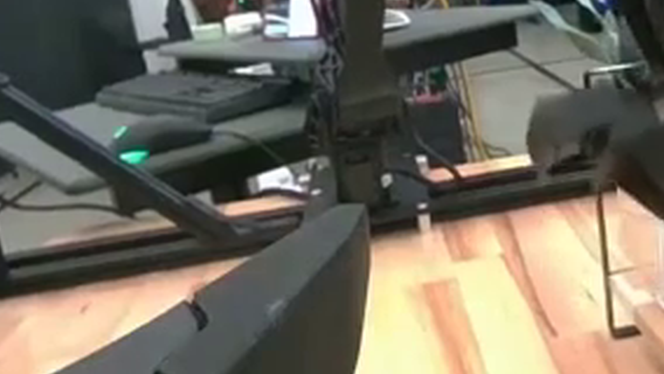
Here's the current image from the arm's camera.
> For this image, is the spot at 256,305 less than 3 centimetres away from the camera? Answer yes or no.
no
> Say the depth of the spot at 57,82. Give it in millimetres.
I'd estimate 4665 millimetres.
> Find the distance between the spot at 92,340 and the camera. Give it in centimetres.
Depth: 66 centimetres.
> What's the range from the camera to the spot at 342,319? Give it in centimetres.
The spot at 342,319 sits about 9 centimetres away.
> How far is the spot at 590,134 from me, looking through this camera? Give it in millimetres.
Depth: 276 millimetres.
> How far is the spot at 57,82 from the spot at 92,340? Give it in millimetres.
The distance is about 4293 millimetres.
